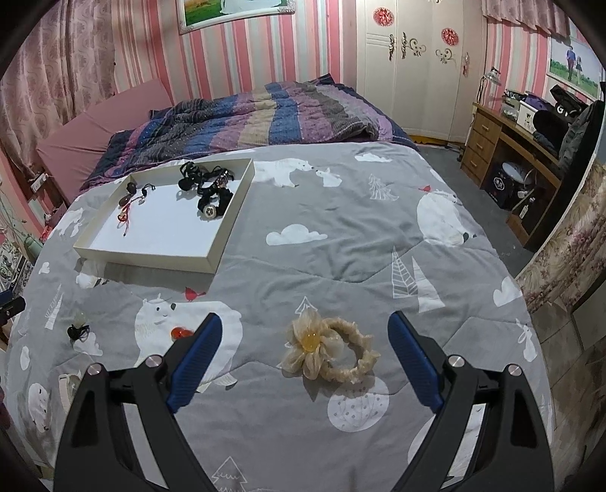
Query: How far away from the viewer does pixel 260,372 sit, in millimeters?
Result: 200 millimeters.
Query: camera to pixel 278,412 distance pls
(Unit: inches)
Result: I'd say 6.8 inches.
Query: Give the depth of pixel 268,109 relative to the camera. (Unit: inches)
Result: Roughly 55.3 inches from the viewpoint.
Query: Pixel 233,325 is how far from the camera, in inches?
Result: Approximately 9.2 inches.
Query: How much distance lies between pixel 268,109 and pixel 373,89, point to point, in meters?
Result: Approximately 1.187 meters.
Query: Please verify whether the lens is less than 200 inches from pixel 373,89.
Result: yes
